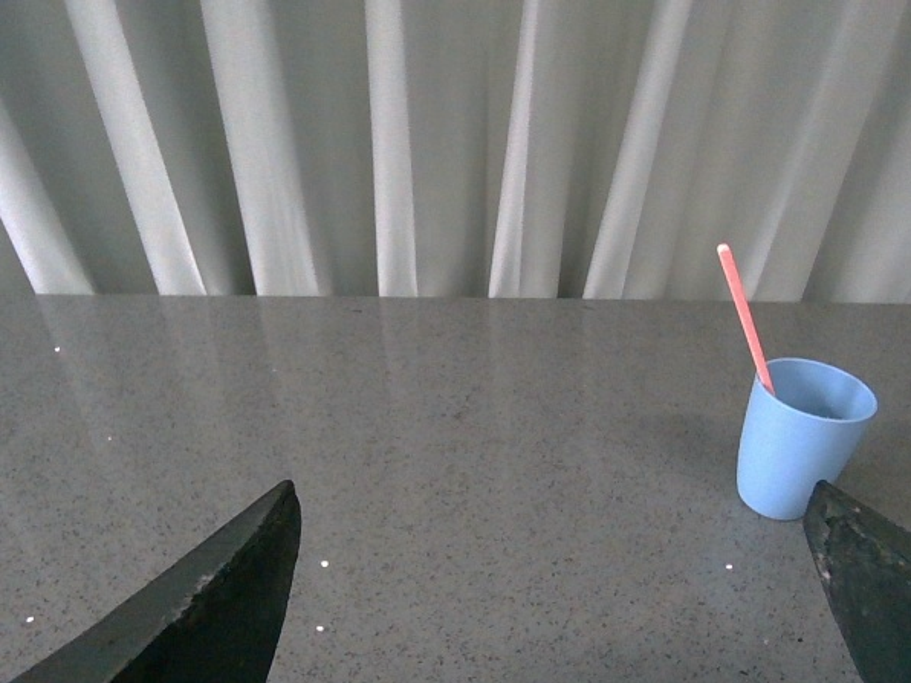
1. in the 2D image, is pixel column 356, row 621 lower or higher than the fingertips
In the 2D image, pixel column 356, row 621 appears lower than the fingertips.
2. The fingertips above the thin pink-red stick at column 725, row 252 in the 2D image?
No.
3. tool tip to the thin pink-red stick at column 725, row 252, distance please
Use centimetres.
The gap is 29.3 cm.
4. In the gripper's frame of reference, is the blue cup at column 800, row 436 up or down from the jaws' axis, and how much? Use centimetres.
In the end effector's frame, the vertical correction needed to align with the blue cup at column 800, row 436 is 16.1 cm down.
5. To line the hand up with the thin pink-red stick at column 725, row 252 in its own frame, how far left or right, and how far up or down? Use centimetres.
The gripper should go 12.8 cm right and 4.5 cm down.
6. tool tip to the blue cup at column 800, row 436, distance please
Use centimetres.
The gap is 34.9 cm.
